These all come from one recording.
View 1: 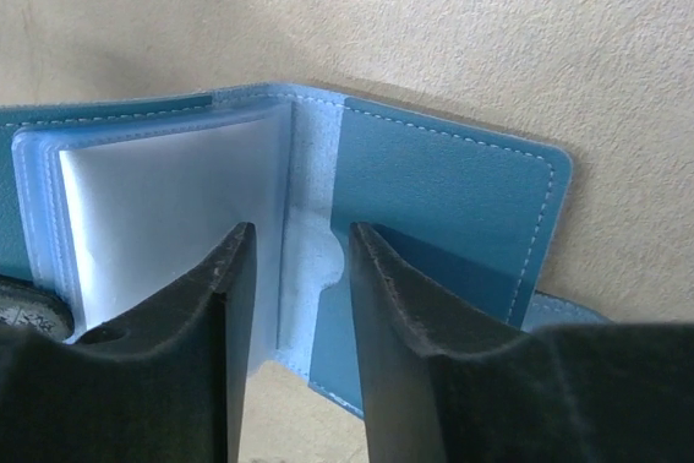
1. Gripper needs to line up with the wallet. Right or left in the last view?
Left.
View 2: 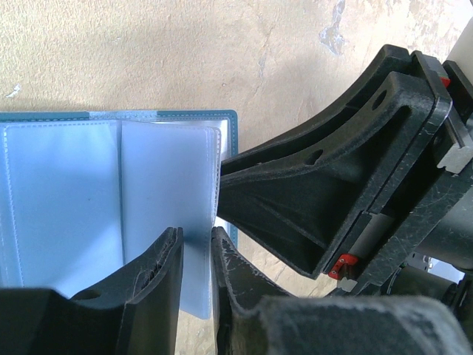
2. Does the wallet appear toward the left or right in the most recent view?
Left.
